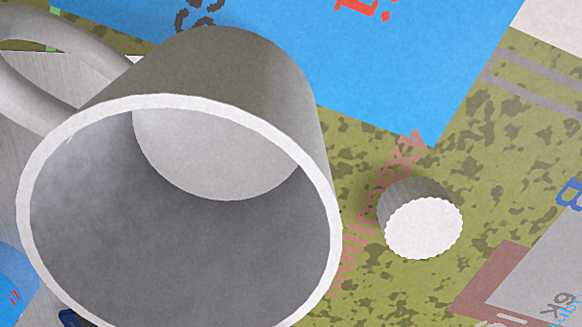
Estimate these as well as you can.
| dist the mug at (171, 179) to the cap at (418, 218) (centimeters) | 11 |
| lens-to-cap at (418, 218) distance (centimeters) | 17 |
| nearest to cam (pixel (450, 23)|the mug at (171, 179)) | pixel (450, 23) |
| pixel (109, 48)/pixel (574, 305) farther from lens | pixel (574, 305) |
| pixel (347, 232) vs pixel (126, 223) nearer | pixel (126, 223) |
| farther one between pixel (576, 290) and pixel (300, 194) | pixel (576, 290) |
| est. distance pixel (300, 194) to pixel (126, 223) (centimeters) | 6 |
